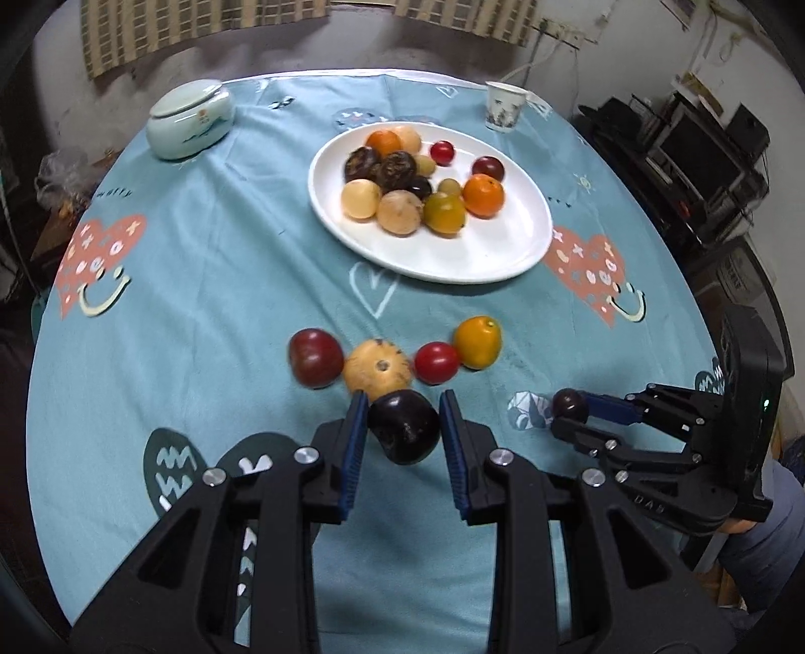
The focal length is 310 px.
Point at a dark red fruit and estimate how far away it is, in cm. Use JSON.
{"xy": [314, 350], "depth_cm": 18.8}
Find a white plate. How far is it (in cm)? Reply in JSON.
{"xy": [498, 248], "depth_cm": 29.0}
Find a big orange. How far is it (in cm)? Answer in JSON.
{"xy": [482, 193], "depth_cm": 28.2}
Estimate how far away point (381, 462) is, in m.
0.19
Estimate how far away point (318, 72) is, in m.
0.46
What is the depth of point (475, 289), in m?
0.26
